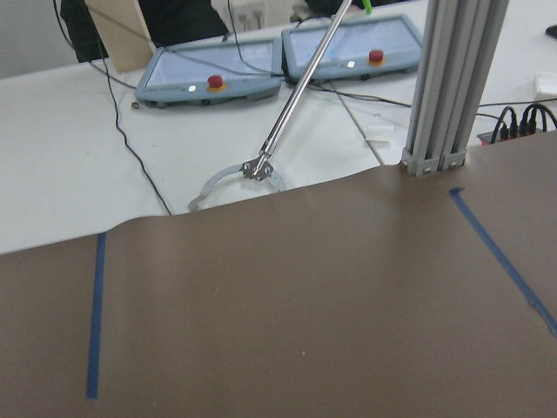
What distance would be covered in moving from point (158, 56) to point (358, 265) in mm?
745

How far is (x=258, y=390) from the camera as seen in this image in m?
0.336

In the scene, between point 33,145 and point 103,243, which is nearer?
point 103,243

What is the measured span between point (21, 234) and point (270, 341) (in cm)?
47.3

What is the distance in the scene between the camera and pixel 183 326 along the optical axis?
38.1cm

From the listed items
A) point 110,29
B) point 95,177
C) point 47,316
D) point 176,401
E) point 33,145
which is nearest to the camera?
point 176,401

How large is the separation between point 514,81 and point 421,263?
0.574 metres

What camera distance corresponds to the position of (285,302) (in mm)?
387

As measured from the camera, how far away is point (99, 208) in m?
0.644

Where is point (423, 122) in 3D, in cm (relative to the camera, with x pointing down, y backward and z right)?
(-9.3, -42.3, 15.1)

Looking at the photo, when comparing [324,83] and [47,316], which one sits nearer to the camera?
[47,316]

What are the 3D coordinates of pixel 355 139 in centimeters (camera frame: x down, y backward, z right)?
(-12.4, -70.2, 13.3)

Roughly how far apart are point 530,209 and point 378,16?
691 mm

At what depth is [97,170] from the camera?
2.336ft

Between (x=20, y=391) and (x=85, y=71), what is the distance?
82.8 centimetres

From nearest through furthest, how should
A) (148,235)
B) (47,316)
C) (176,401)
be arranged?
(176,401) < (47,316) < (148,235)

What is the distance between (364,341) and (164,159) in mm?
496

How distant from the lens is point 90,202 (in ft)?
2.150

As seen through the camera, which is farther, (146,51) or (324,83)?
(146,51)

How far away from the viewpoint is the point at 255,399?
0.331m

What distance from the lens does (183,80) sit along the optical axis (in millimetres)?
838

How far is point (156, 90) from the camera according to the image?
818 millimetres

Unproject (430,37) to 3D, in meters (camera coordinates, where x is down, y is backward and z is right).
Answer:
(-0.160, -0.371, 0.139)
